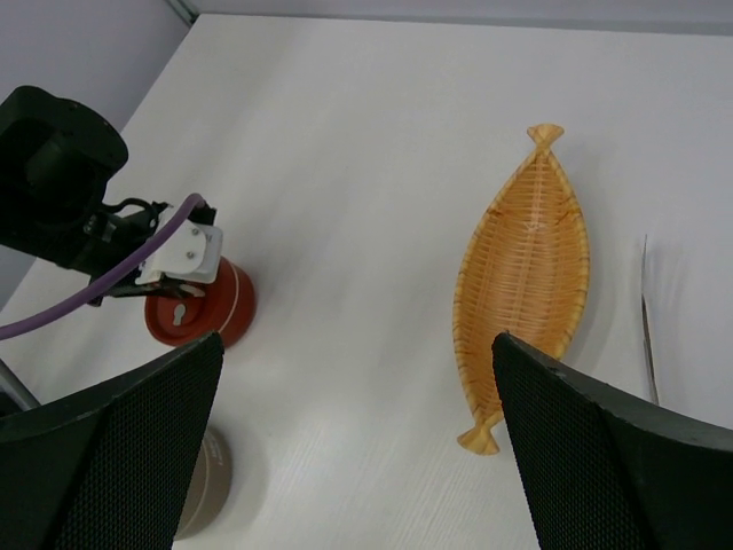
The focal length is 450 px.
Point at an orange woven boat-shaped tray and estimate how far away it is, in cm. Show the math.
Location: (525, 268)
Endpoints: (461, 271), (582, 311)
Size in the image = √((582 − 461)² + (311 − 271)²) = 127 px
Real size ≈ 10.7 cm
Distance = focal length × real size ÷ size in the image = 450 × 10.7 ÷ 127 = 37.9 cm
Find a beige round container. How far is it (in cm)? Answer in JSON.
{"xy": [210, 486], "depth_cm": 42.8}
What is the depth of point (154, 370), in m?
0.107
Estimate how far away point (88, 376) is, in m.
0.605
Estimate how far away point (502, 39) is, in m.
0.533
